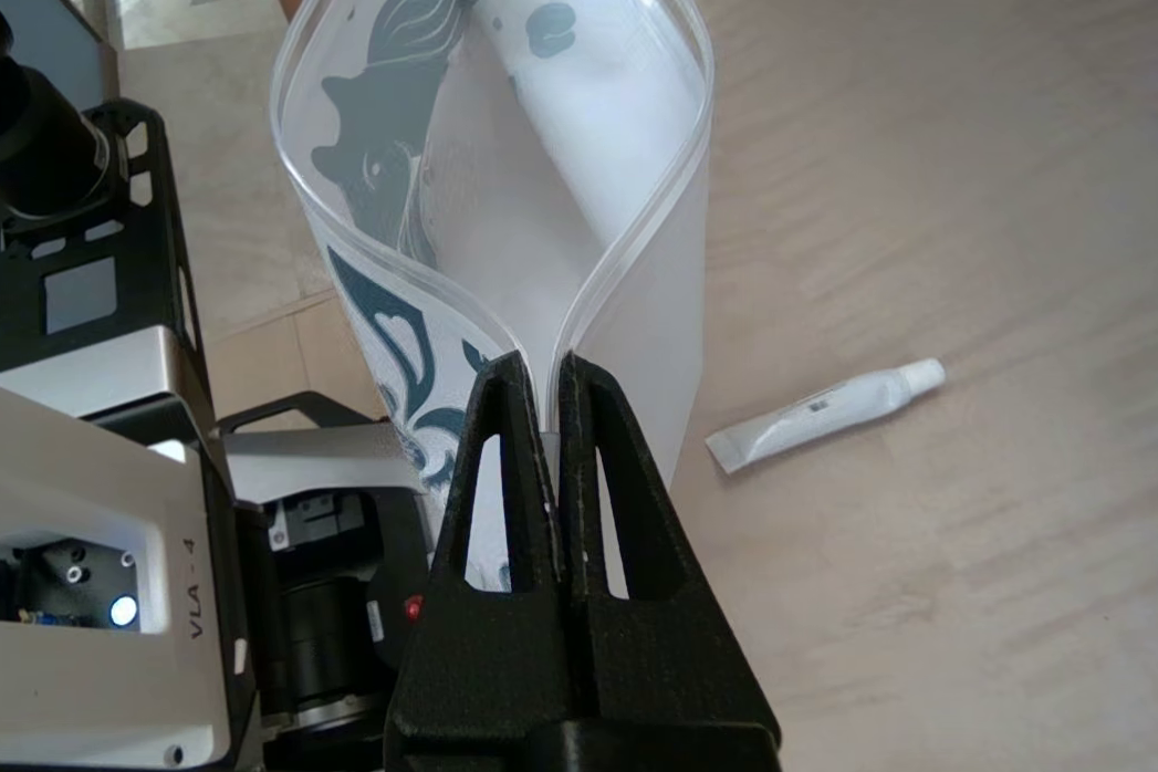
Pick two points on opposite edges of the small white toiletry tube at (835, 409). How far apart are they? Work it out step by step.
True span: about 7.6 cm
Opposite edges: (712, 455), (943, 369)
Span in the image = sqrt((943 - 712)^2 + (455 - 369)^2) = 246 px
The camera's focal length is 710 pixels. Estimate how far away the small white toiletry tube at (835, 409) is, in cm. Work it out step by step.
Distance from the camera = focal length * true span / span in the image = 710 * 7.6 / 246 = 21.9 cm
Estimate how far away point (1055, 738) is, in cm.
18.0
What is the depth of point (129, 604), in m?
0.456
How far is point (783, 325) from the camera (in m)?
0.242
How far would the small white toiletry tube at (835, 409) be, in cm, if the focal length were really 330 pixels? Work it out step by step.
Distance from the camera = focal length * true span / span in the image = 330 * 7.6 / 246 = 10.2 cm
